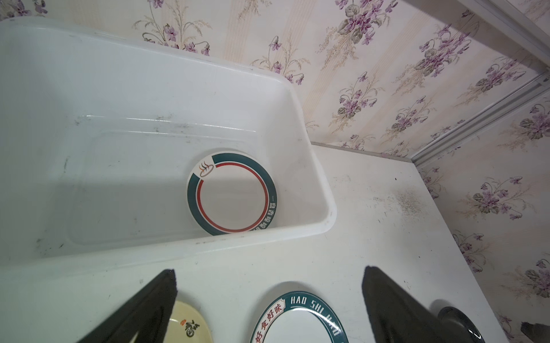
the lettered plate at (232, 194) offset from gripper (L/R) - left 8cm
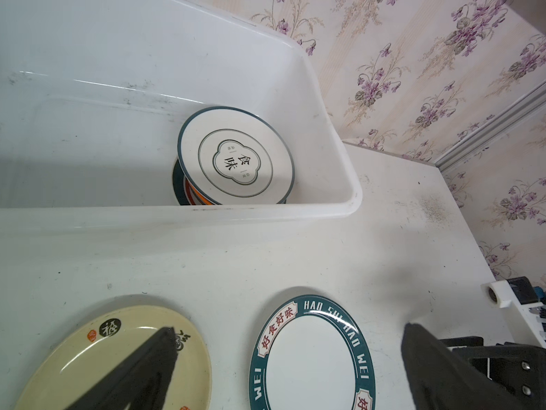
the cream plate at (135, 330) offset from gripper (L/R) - left 16cm
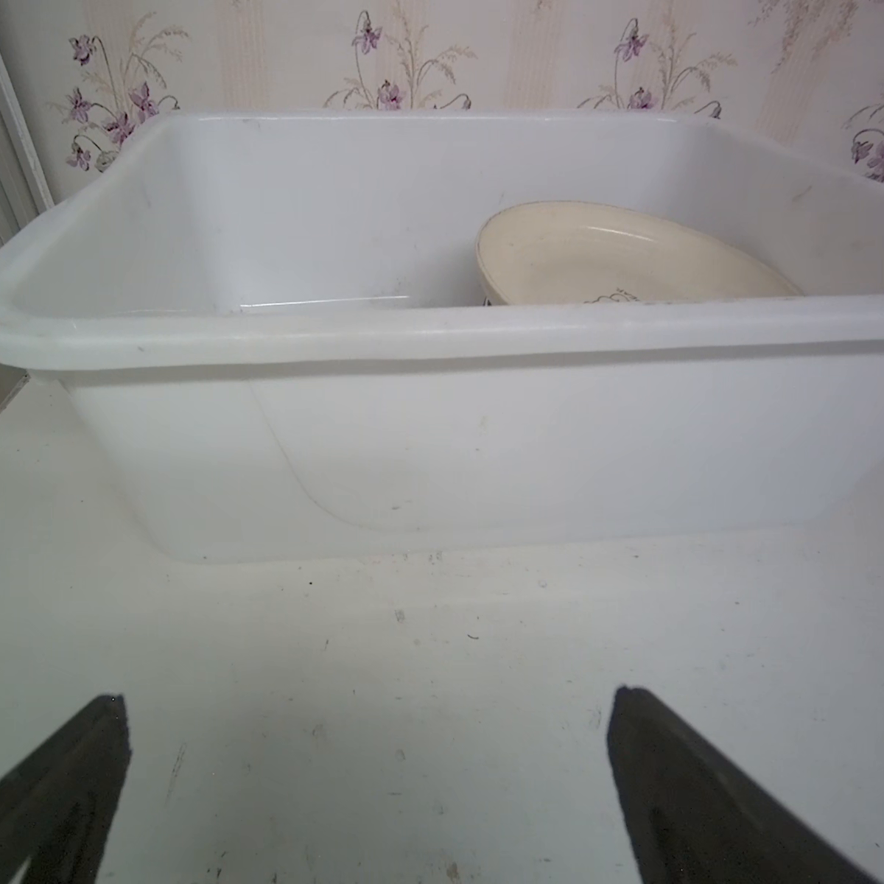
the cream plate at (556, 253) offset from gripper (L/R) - right 13cm
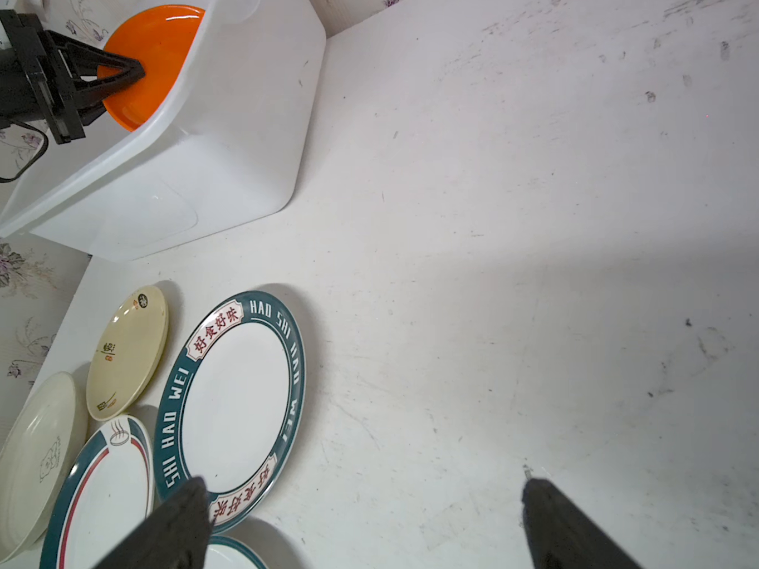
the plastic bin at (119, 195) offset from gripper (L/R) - left 23cm
